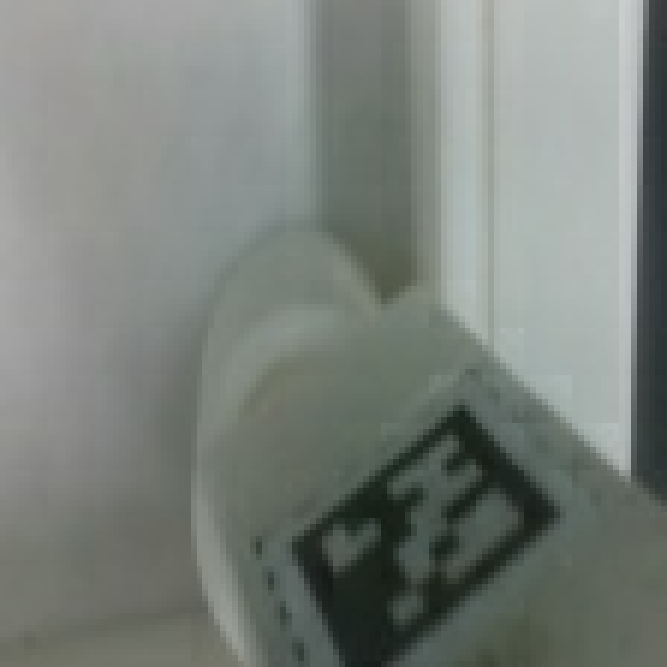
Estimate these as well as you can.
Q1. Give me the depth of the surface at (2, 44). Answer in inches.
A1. Its depth is about 5.6 inches.

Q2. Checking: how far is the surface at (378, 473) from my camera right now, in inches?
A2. The surface at (378, 473) sits about 3.5 inches away.

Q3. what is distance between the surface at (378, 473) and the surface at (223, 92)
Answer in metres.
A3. Around 0.067 metres, point to point.

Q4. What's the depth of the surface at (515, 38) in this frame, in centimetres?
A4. Its depth is about 12.4 centimetres.

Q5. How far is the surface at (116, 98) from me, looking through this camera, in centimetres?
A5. I'd estimate 14.5 centimetres.

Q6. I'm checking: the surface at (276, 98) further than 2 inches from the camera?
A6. yes

